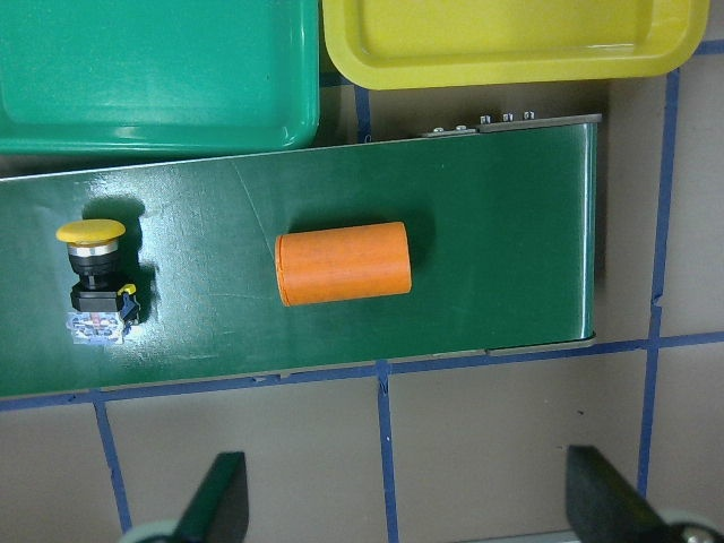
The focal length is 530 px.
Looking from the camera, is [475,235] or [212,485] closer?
[212,485]

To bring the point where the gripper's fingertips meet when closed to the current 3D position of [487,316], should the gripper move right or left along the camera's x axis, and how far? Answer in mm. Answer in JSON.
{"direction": "right", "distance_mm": 73}

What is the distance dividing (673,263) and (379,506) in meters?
0.336

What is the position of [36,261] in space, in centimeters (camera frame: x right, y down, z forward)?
(-21.5, -0.6, 34.5)

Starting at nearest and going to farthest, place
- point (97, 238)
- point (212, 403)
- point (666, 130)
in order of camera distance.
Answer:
point (97, 238) < point (666, 130) < point (212, 403)

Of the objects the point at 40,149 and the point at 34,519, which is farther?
the point at 34,519

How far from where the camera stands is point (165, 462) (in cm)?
46.8

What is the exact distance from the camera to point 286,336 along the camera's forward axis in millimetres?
363

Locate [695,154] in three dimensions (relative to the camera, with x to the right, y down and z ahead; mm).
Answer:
(259, -92, 410)

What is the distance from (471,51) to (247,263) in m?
0.221

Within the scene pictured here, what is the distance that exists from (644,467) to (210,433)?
40.0 centimetres

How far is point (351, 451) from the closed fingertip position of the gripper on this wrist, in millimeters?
330

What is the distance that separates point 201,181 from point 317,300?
10.6 centimetres

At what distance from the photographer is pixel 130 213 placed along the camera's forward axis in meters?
0.339

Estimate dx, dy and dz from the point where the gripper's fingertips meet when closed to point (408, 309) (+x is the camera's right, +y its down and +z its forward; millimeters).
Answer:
(19, -32, 201)

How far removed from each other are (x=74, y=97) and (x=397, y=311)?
10.96 inches

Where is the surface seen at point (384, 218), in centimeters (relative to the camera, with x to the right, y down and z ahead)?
(1.3, -3.5, 34.5)

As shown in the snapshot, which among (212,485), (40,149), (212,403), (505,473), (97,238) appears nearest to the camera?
(212,485)

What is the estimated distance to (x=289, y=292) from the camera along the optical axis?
1.043 ft

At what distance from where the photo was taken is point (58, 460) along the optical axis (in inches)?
18.25

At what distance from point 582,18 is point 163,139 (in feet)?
1.024

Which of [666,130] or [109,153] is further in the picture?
[666,130]

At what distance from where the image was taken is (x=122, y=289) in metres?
0.341

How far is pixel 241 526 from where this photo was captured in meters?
0.139

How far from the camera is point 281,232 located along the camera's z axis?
1.132ft

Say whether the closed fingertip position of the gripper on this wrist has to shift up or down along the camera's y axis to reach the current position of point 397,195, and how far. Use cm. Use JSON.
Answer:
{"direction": "up", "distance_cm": 10.7}

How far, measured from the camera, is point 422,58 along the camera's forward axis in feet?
1.243
